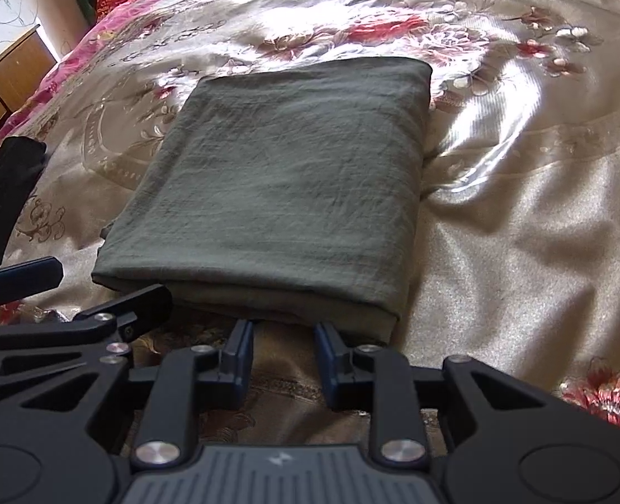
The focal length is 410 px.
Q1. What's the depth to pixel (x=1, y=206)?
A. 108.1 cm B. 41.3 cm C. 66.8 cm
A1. B

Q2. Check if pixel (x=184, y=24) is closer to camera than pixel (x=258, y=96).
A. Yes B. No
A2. B

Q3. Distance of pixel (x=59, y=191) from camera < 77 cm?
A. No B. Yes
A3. B

